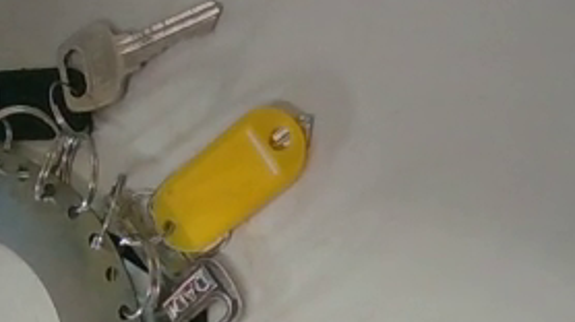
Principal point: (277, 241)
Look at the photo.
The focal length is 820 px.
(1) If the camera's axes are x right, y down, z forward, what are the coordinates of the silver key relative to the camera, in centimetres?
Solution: (-4.3, -5.7, 23.2)
